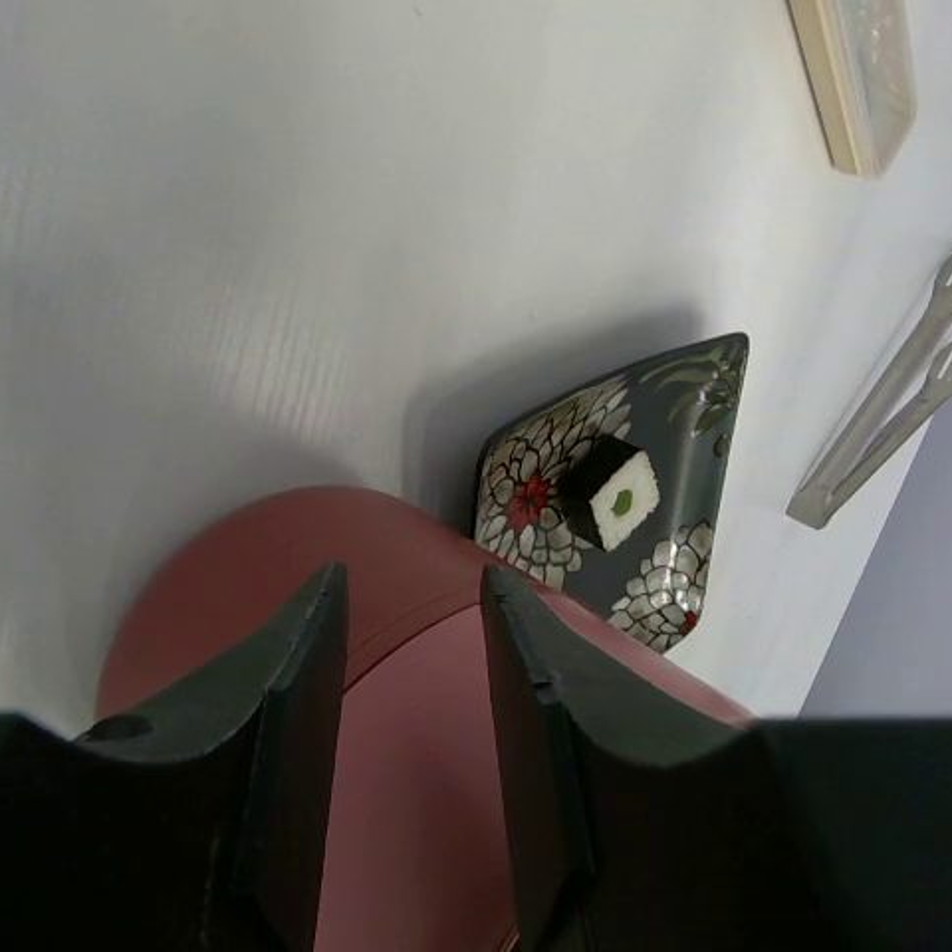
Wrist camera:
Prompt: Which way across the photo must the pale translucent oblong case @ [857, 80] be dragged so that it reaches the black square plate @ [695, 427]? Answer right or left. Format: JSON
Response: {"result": "left"}

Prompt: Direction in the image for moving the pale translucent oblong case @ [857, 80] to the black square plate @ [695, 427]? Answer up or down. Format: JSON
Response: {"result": "down"}

